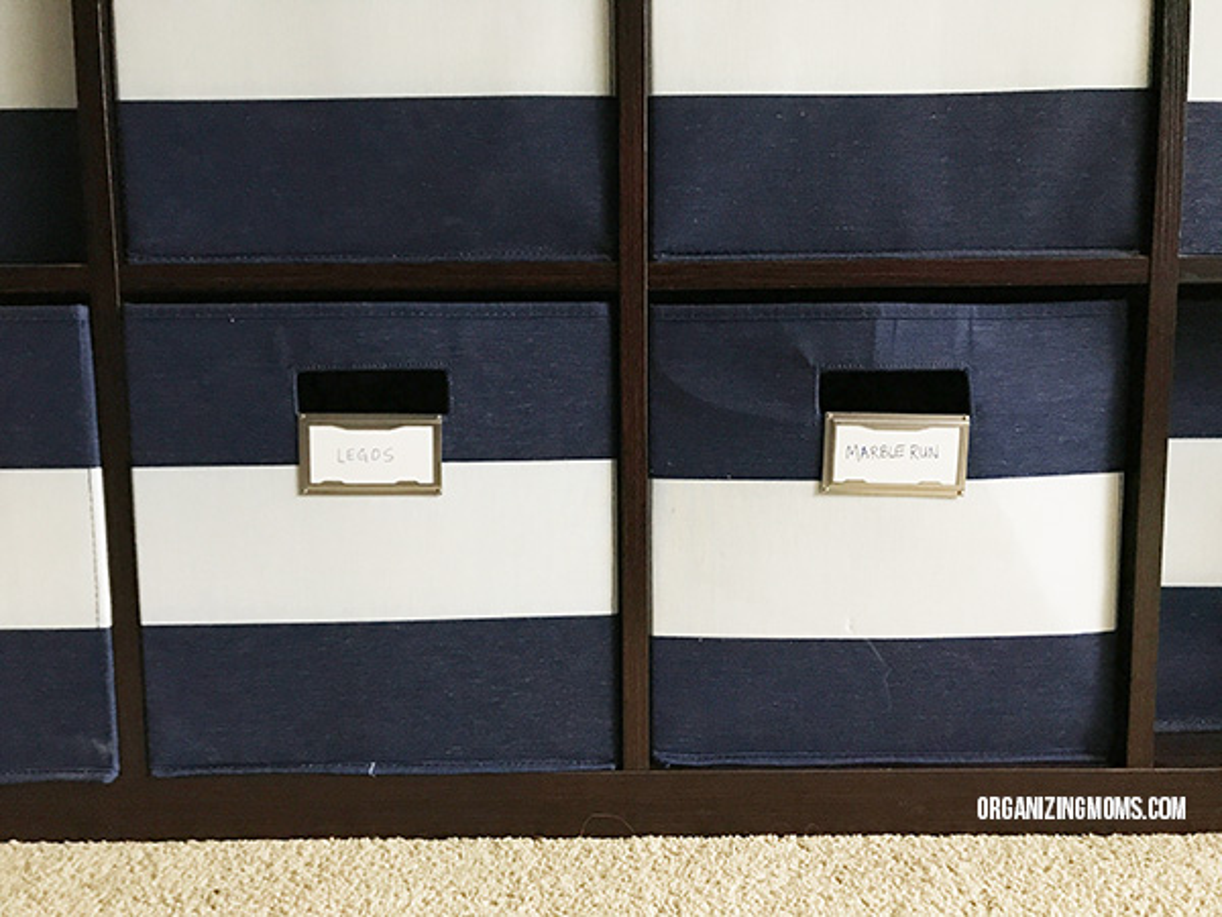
Camera distance of the fabric storage bin @ column 375, row 569?
(1) 2.10 m
(2) 0.81 m
(3) 1.30 m
Answer: (3)
Work out how far the horizontal shelf panel @ column 365, row 278 is from the camera's viewpoint.
(1) 0.59 m
(2) 6.05 m
(3) 2.78 m
(4) 1.28 m
Answer: (4)
Compute the depth of the metal label holder @ column 359, row 426 in camera coordinates.
(1) 0.29 m
(2) 0.14 m
(3) 0.62 m
(4) 1.29 m
Answer: (4)
